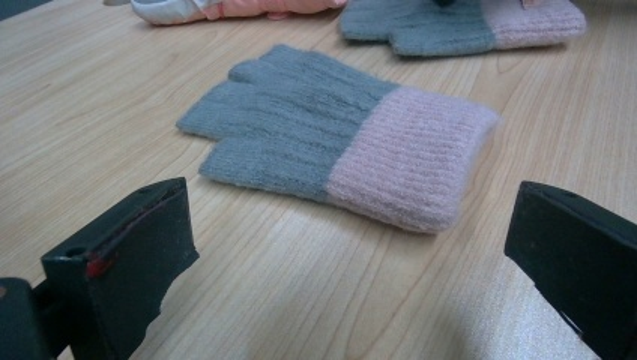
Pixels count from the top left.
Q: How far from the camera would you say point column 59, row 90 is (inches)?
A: ~9 inches.
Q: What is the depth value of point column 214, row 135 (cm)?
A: ~18 centimeters.
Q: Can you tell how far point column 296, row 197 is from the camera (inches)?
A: ~6 inches.
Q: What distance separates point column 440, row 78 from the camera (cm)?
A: ~20 centimeters.
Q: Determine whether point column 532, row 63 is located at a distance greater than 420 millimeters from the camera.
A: No.
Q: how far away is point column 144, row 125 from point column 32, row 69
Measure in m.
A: ~0.15 meters.
